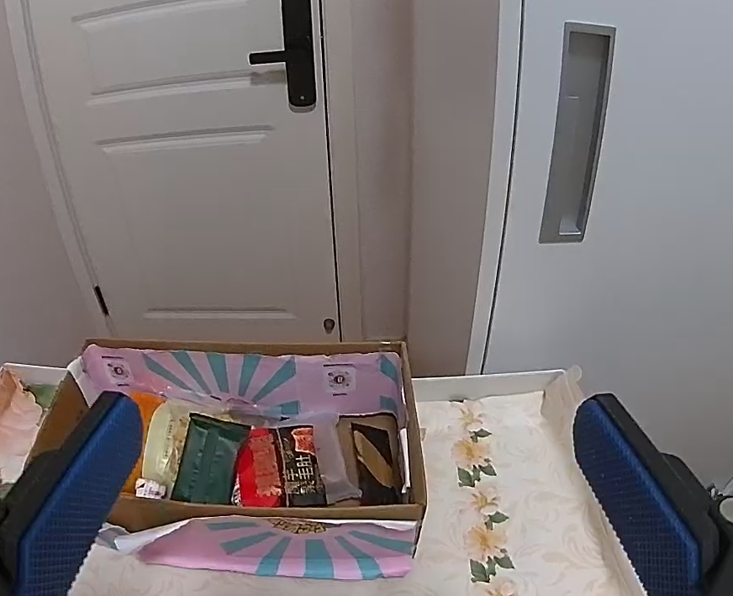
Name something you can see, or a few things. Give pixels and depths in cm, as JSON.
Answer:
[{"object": "snack packets", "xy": [297, 464], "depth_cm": 41.3}]

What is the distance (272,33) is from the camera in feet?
3.40

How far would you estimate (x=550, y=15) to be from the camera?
0.33 m

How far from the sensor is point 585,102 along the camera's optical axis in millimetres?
375

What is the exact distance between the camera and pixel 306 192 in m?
1.28

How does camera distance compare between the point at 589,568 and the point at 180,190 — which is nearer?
the point at 589,568

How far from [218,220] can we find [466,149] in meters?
0.97

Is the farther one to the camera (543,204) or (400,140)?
(400,140)

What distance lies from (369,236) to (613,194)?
97.1cm

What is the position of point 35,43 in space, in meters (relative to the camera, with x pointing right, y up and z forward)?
(-0.842, 0.628, 0.992)

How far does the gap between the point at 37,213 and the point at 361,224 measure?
35.53 inches

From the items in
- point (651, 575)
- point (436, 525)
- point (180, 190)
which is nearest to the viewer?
point (651, 575)

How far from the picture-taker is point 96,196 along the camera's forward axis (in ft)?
4.16

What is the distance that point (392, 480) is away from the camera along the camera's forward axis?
0.44 m

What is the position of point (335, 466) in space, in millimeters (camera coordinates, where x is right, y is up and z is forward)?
(-26, -148, 435)

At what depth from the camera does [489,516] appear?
1.396ft

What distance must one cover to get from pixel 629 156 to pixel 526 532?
1.126 ft

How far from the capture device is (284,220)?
1334 millimetres
